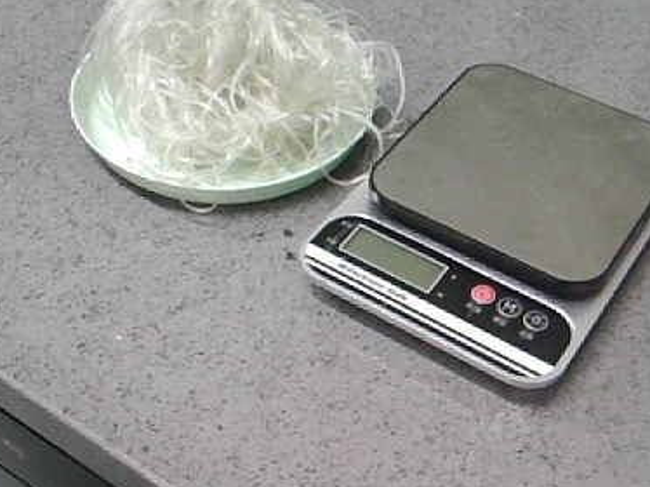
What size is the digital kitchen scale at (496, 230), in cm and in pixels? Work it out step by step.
Actual size ≈ 14.0 cm
Edges: (395, 146), (617, 286)
Apparent size = sqrt((617 - 395)^2 + (286 - 146)^2) = 262 px
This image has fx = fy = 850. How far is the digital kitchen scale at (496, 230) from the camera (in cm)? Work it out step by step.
Depth = focal length * actual size / apparent size = 850 * 14.0 / 262 = 45.4 cm
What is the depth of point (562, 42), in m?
0.600
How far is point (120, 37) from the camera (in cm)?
49.1
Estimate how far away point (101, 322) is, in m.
0.435
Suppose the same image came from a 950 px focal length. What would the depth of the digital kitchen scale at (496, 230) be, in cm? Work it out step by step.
Depth = focal length * actual size / apparent size = 950 * 14.0 / 262 = 50.8 cm
